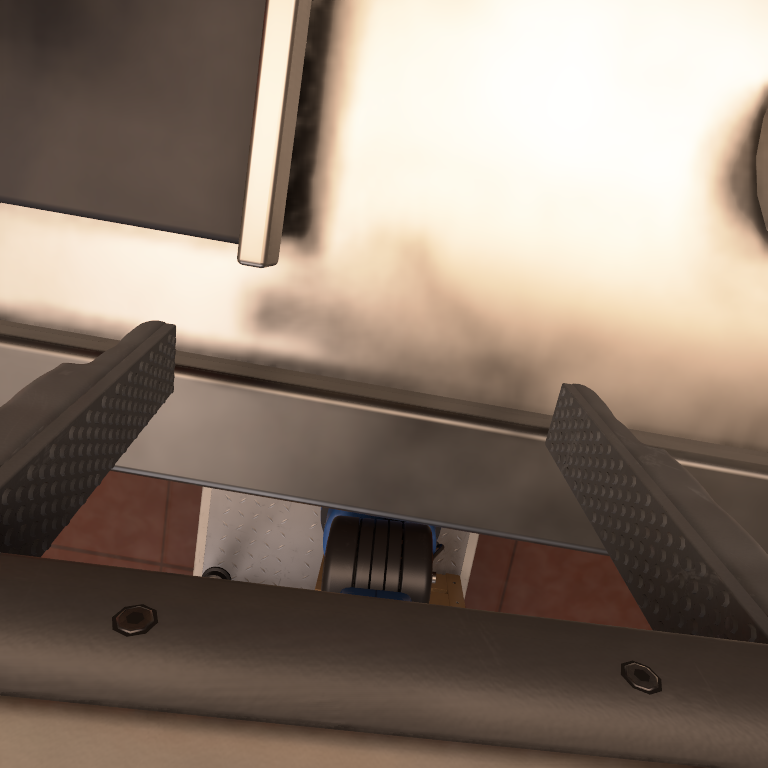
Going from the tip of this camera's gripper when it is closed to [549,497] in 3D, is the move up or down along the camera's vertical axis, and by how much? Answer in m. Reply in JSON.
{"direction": "down", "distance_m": 0.045}

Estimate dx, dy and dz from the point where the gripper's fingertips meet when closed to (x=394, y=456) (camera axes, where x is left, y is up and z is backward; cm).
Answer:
(-0.9, -2.8, -3.6)

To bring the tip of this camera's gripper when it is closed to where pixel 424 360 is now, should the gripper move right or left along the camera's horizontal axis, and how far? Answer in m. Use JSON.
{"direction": "right", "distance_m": 0.023}

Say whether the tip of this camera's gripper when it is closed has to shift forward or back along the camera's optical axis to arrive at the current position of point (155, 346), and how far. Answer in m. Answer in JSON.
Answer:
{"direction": "back", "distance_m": 0.029}

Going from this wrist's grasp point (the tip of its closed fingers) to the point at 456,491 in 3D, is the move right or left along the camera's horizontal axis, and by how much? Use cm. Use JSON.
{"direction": "right", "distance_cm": 3.4}

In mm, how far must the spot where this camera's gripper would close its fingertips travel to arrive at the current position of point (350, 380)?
55

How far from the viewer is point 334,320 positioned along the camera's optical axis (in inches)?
10.31

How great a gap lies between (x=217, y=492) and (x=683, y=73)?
1081 millimetres

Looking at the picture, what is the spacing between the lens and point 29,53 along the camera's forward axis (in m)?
0.206

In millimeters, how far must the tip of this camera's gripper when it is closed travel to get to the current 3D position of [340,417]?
37

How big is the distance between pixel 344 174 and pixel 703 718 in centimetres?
22.3

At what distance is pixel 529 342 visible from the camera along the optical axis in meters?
0.262

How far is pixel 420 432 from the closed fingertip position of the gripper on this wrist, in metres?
0.042

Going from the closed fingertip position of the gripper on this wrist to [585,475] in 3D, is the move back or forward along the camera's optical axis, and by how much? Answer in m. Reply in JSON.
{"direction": "back", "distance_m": 0.030}

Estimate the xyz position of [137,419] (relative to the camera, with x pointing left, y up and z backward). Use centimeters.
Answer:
(6.8, -1.0, -17.1)

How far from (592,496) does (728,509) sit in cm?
10.8

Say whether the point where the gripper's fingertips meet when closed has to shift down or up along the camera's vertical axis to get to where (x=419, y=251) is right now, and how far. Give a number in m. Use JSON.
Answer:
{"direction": "up", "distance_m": 0.056}

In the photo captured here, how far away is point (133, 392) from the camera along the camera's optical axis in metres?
0.164

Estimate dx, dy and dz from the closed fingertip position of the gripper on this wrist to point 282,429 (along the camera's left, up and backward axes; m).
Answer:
(0.035, -0.017, -0.034)

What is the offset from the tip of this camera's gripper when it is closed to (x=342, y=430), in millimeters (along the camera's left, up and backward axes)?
(11, -17, -34)
